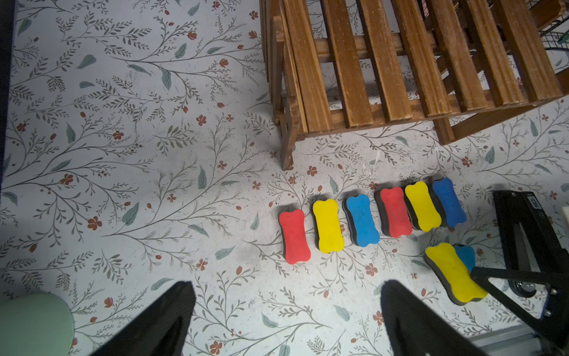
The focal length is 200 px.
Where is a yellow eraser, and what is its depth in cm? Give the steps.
Location: (324, 208)
Opposite edges: (316, 228), (339, 224)
Size in pixels = sqrt((339 - 316)^2 + (228 - 224)^2) = 23 px
Actual size: about 3.5 cm
Depth = focal length * actual size / size in pixels = 200 * 3.5 / 23 = 30.4 cm
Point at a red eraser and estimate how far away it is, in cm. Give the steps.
Location: (291, 220)
Opposite edges: (283, 238), (305, 235)
Size in pixels = sqrt((305 - 283)^2 + (238 - 235)^2) = 22 px
Actual size: about 3.1 cm
Depth = focal length * actual size / size in pixels = 200 * 3.1 / 22 = 28.2 cm
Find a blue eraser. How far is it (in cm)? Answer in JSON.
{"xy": [443, 188], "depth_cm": 31.3}
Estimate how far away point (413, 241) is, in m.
0.316
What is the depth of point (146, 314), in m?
0.072
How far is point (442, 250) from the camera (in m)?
0.276
